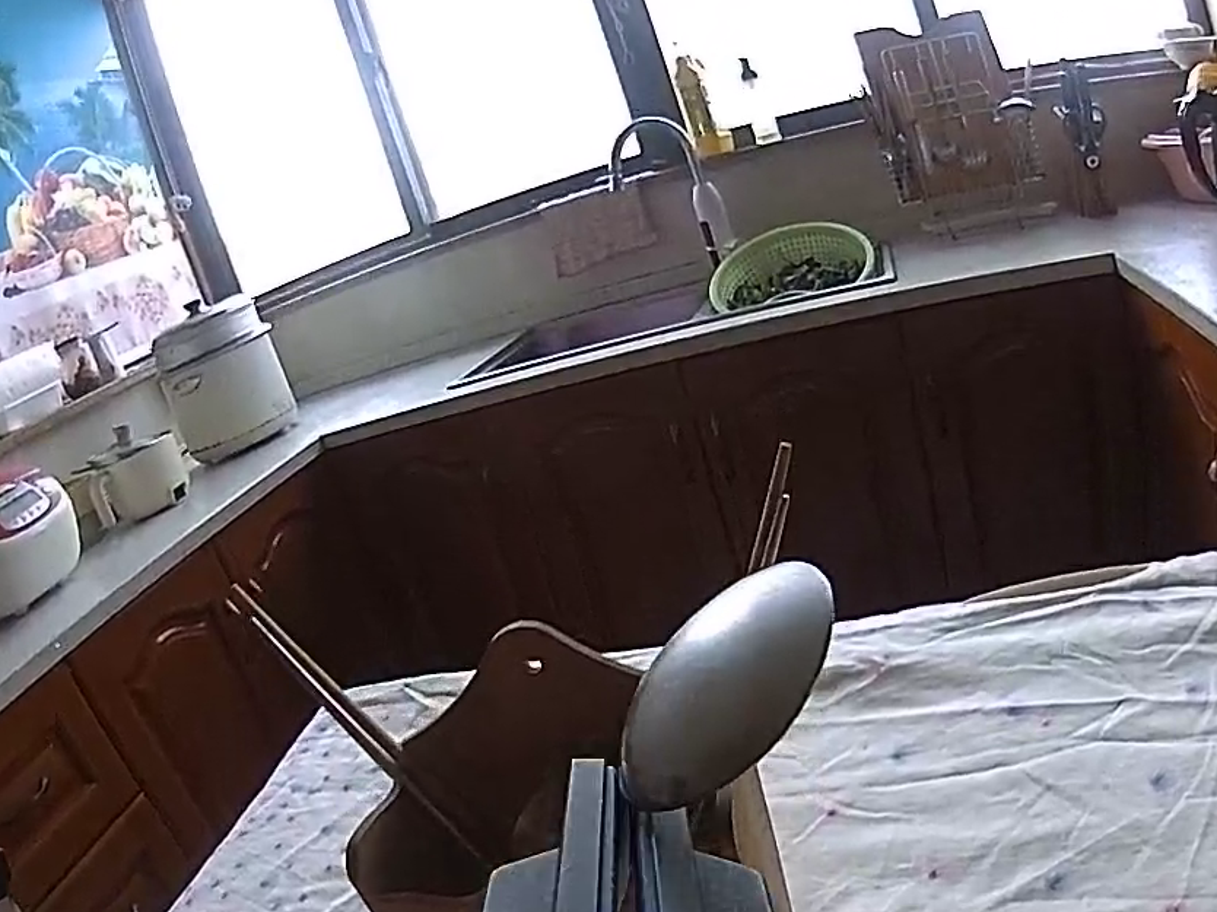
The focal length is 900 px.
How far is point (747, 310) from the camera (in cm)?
145.7
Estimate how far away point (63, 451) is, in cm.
166.6
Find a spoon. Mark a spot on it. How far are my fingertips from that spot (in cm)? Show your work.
Where the fingertips would meet: pixel (618, 800), depth ≈ 12.9 cm
Spoon: pixel (725, 686), depth ≈ 10.8 cm
Forward = object depth − fingertip depth = 10.8 − 12.9 = -2.1 cm
Right of the fingertips ≈ 1.3 cm
Down from the fingertips ≈ -2.0 cm
Total distance = √(forward² + right² + down²) = √((-2.1)² + 1.3² + (-2.0)²) = 3.2 cm
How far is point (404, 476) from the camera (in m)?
1.633
